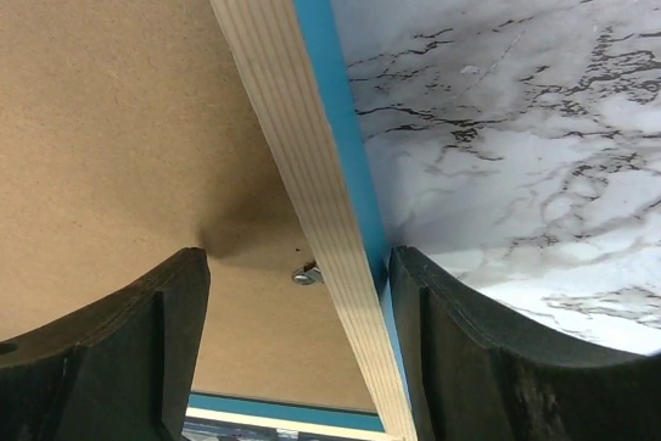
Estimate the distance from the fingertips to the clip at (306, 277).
Looks like 1.6 centimeters.
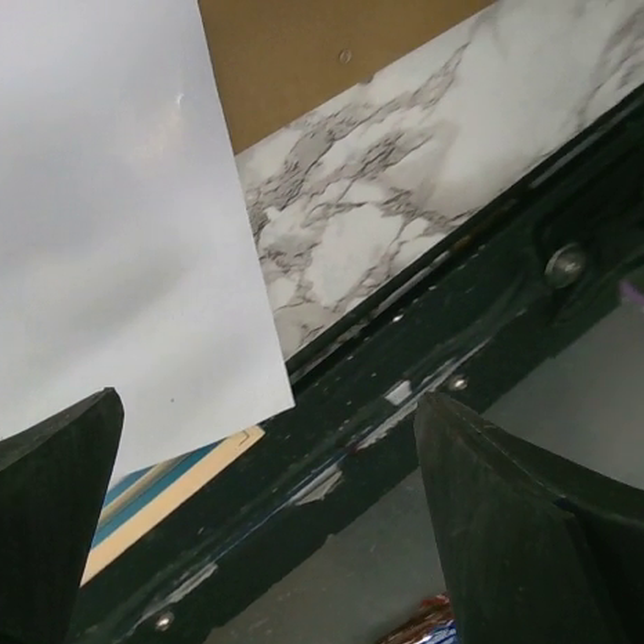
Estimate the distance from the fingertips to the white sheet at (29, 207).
Looks like 12.1 centimeters.
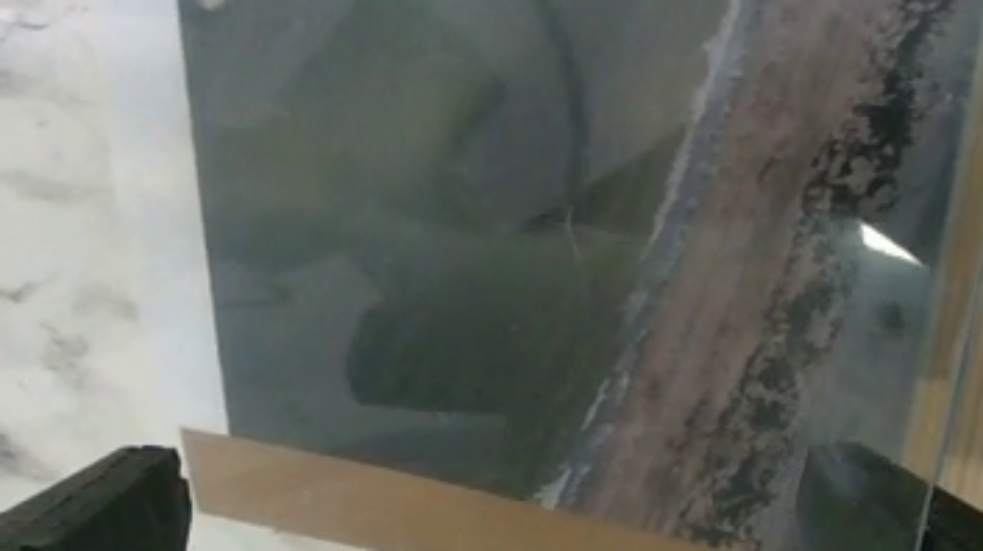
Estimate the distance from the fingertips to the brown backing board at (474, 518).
Looks like 7.2 centimeters.
